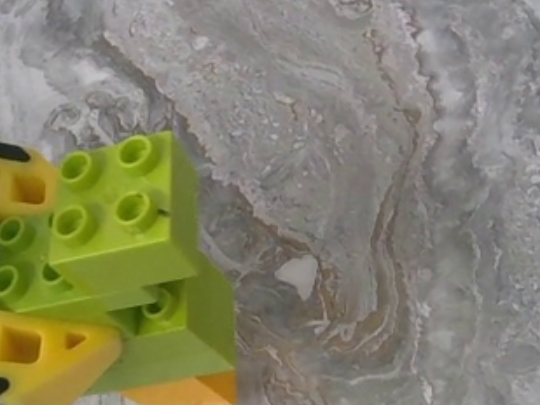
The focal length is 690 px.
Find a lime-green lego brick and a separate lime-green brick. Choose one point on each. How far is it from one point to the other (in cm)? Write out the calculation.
Lime-green lego brick: pixel (184, 339), depth ~ 19.9 cm
Separate lime-green brick: pixel (126, 208), depth ~ 15.9 cm
Difference across the image ~ 3.6 cm
Depth difference = 19.9 - 15.9 = 4.0 cm
Total distance = sqrt(difference across the image**2 + depth difference**2) = sqrt(3.6**2 + 4.0**2) = 5.4 cm
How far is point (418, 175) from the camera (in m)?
0.29
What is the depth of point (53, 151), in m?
0.42
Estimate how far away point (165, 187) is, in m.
0.16
